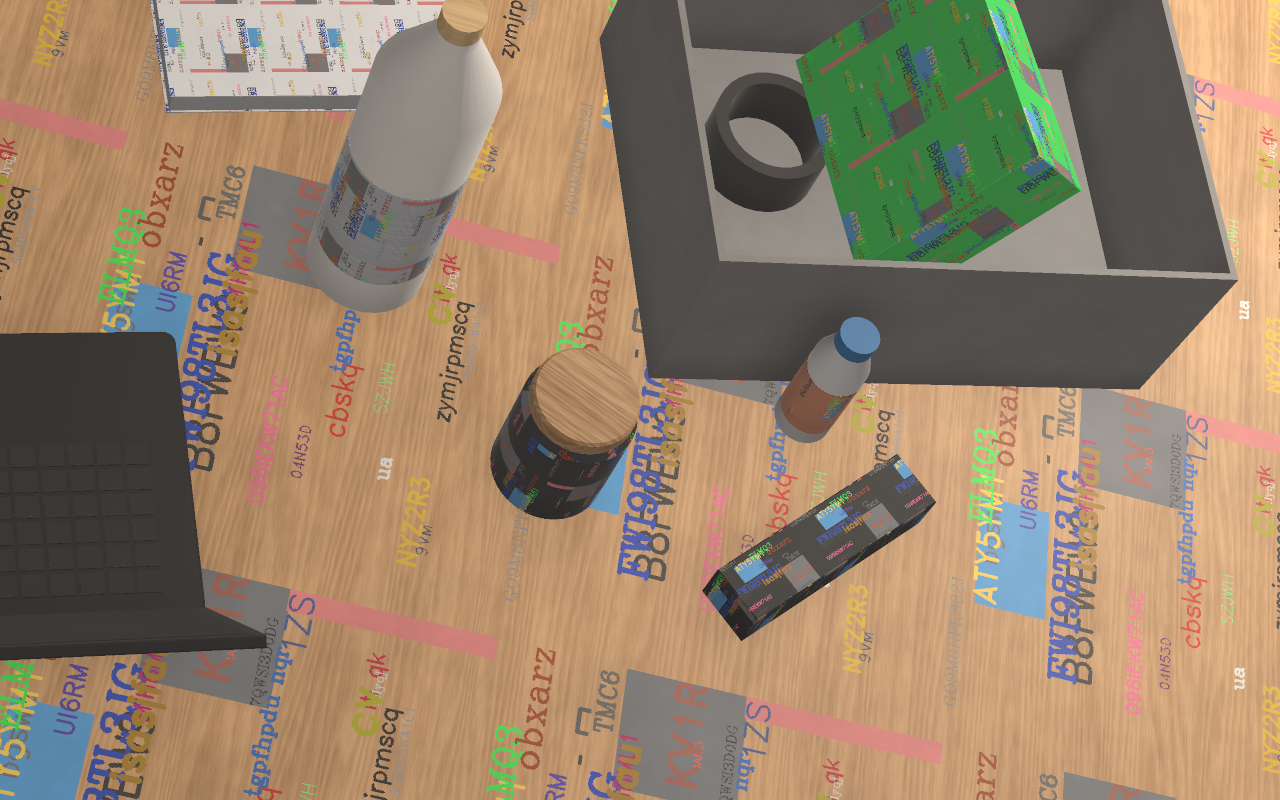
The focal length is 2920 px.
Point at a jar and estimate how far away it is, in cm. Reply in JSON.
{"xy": [565, 433], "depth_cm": 196.6}
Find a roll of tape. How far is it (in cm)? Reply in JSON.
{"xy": [749, 172], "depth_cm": 220.0}
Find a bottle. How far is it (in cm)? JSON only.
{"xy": [827, 381], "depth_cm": 208.1}
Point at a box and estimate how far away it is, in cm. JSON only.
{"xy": [818, 547], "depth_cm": 207.2}
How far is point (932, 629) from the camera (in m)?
2.110
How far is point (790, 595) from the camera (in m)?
2.046
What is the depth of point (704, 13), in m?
2.255
